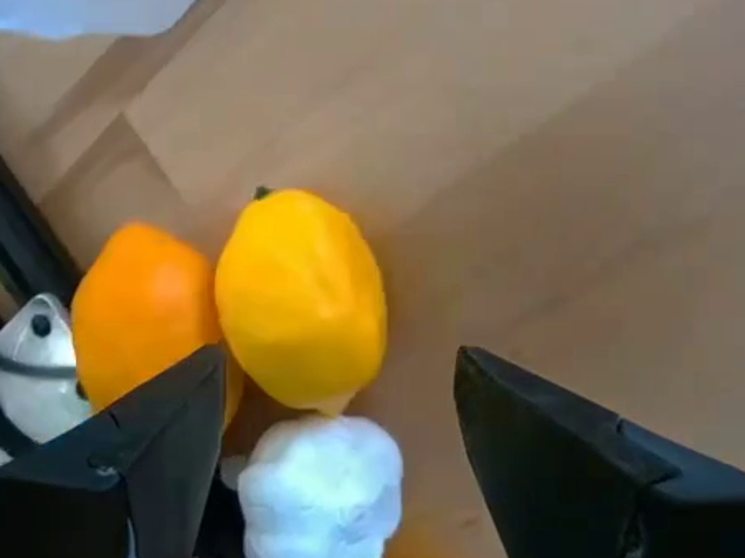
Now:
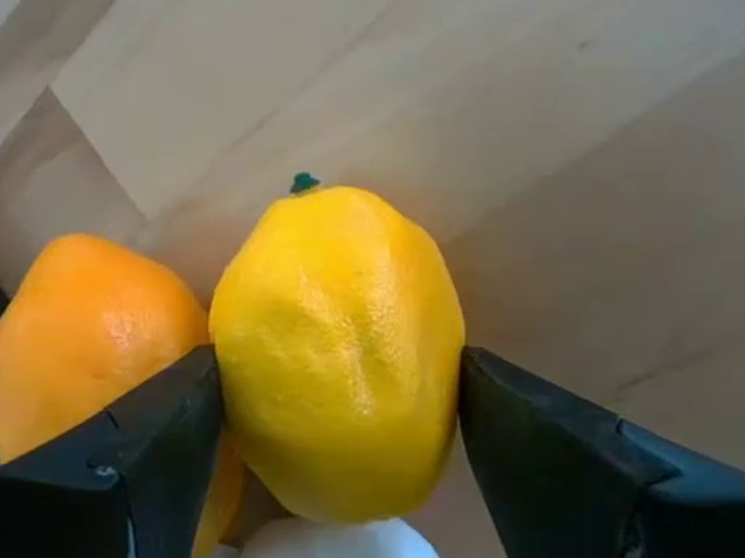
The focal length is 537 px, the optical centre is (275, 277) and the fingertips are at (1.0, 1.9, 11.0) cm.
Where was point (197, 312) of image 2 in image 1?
[210, 280]
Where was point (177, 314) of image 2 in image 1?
[199, 283]
